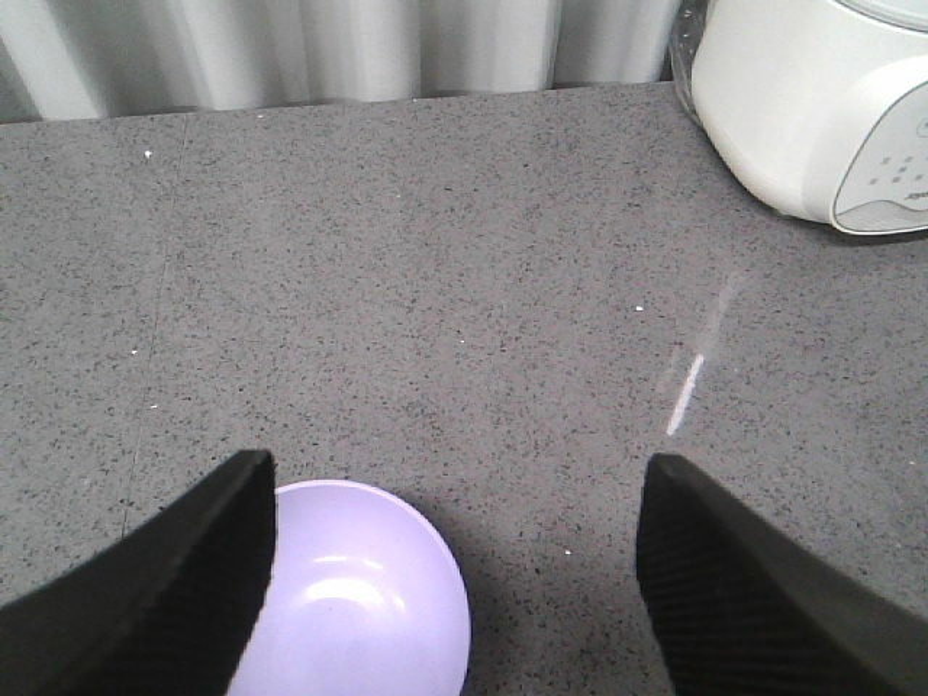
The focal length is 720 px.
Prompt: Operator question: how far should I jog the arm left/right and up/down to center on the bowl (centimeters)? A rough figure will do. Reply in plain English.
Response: Shift 5cm left and 19cm down.

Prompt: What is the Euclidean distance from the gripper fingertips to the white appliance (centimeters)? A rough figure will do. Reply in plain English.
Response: 43cm from the fingertips.

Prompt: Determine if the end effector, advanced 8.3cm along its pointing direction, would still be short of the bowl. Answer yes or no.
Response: Yes

